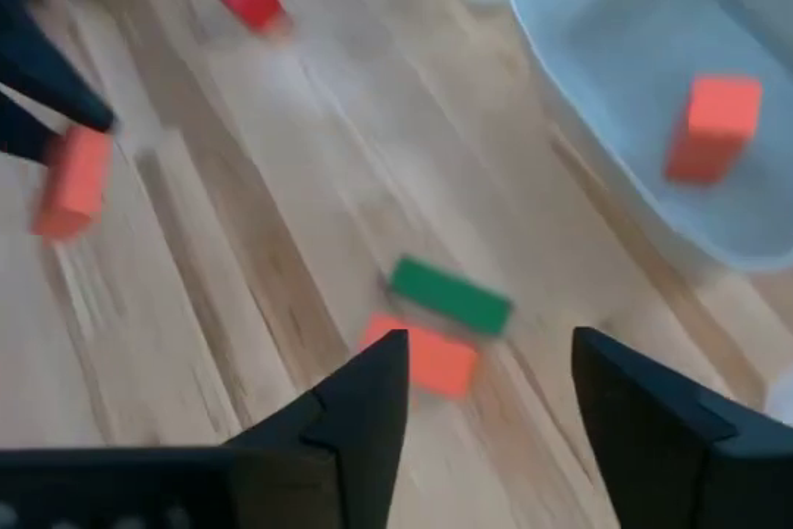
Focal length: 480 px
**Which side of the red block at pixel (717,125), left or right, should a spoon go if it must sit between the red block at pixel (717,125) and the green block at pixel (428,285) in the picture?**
Left.

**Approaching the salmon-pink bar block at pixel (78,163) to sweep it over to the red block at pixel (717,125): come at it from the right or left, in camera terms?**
Left.

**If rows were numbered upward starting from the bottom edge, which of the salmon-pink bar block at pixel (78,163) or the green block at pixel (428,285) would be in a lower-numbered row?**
The green block.

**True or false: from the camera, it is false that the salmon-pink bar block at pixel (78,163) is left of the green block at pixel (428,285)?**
False.

